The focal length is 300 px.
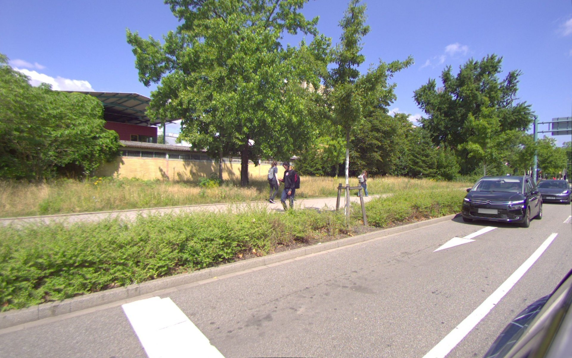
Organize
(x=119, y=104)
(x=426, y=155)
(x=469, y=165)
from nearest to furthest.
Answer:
(x=426, y=155)
(x=119, y=104)
(x=469, y=165)

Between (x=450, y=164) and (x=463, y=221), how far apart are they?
103 feet

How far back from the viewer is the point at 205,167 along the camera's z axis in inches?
1063

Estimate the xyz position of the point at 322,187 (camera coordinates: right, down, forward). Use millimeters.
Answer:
(2425, 700, 17680)

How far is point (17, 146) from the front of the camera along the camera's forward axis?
1396 cm

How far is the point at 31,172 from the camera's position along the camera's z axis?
1341 centimetres

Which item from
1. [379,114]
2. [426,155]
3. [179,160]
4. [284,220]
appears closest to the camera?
[284,220]

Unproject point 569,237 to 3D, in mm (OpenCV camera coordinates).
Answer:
(7197, 1500, 7413)

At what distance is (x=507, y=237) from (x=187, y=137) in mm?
12325

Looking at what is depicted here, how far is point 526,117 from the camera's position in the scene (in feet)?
133

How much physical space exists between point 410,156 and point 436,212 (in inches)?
1285

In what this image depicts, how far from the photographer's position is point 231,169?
29192 mm

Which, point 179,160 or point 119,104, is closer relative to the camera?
point 179,160

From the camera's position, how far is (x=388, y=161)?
33.2 meters

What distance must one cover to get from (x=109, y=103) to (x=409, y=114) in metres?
44.5

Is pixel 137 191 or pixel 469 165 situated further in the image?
pixel 469 165

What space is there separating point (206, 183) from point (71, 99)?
659 centimetres

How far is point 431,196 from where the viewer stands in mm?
11150

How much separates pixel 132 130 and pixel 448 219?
45.3 m

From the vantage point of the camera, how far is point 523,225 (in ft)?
30.3

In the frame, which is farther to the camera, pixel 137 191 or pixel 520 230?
pixel 137 191

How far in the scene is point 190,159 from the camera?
1016 inches

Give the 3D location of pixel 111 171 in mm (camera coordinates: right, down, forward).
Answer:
(-12210, -286, 21199)
